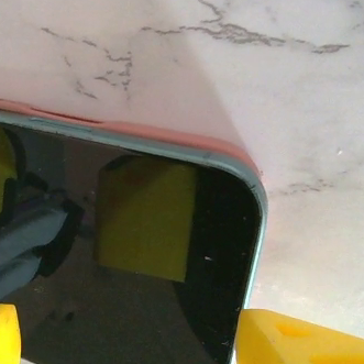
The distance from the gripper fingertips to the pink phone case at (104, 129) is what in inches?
2 inches.

